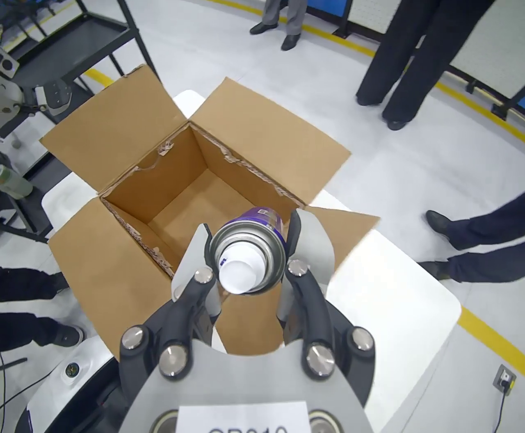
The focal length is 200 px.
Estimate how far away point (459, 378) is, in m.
0.788
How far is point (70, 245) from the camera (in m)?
0.320
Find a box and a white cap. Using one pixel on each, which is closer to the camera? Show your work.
Box: pixel (165, 173), depth ≈ 42.3 cm
White cap: pixel (243, 262), depth ≈ 8.5 cm
Depths: 8.5 < 42.3
Answer: white cap
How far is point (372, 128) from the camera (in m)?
1.297
